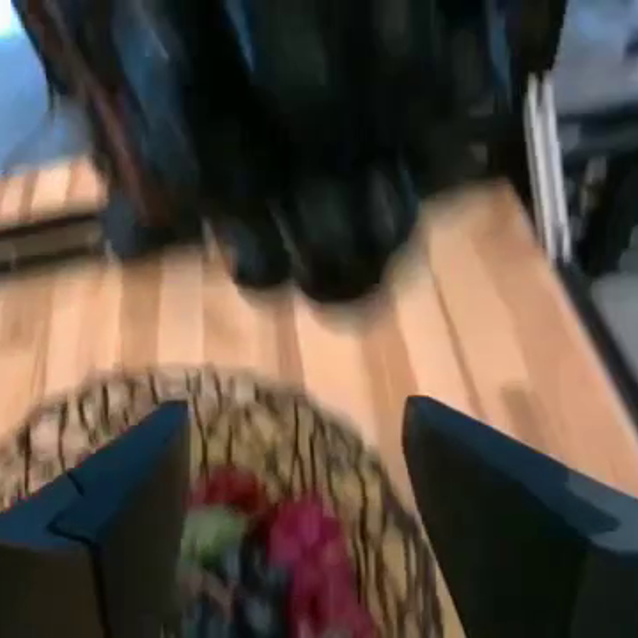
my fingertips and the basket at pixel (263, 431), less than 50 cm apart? Yes
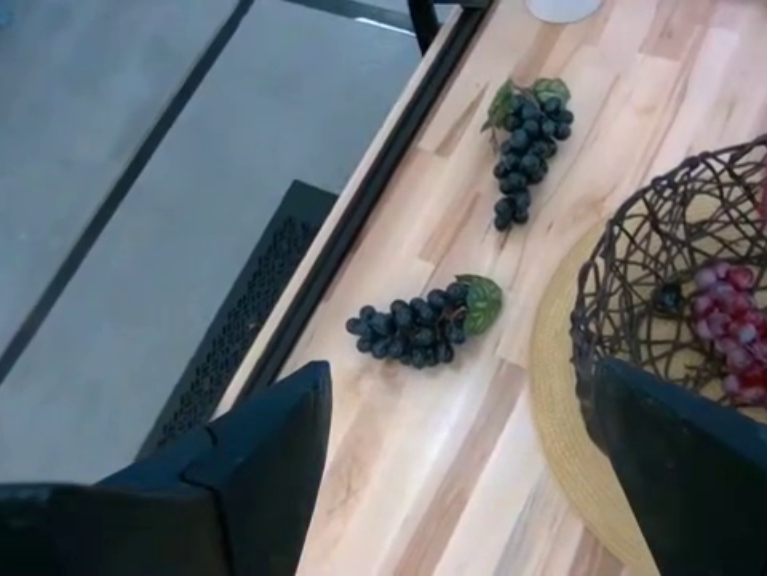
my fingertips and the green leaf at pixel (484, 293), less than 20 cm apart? No
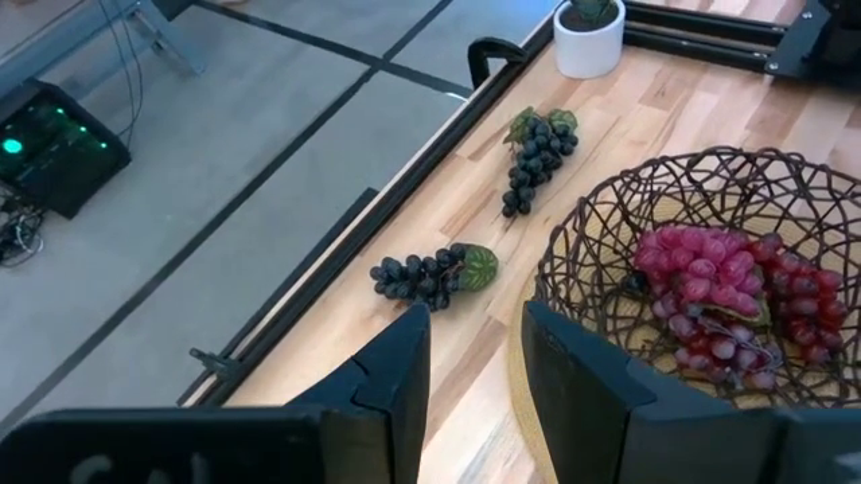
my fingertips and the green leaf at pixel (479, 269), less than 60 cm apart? Yes
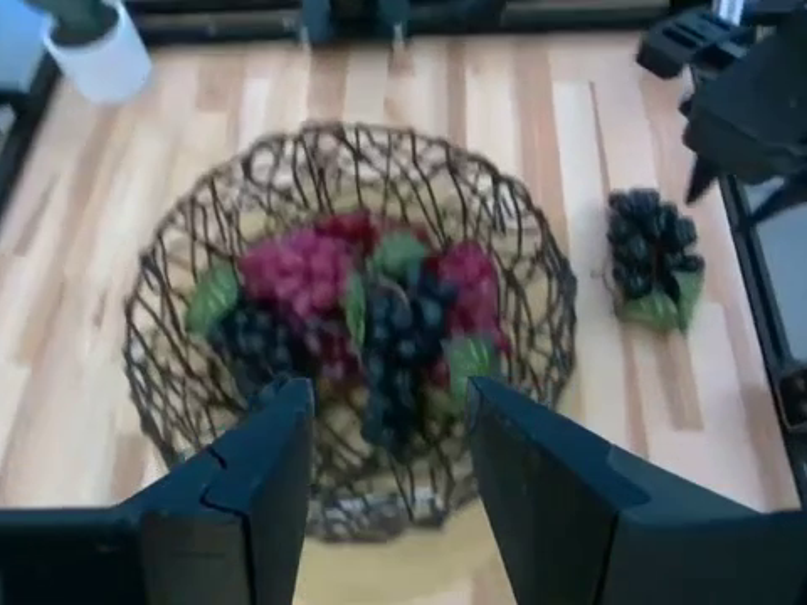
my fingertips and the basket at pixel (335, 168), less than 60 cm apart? Yes
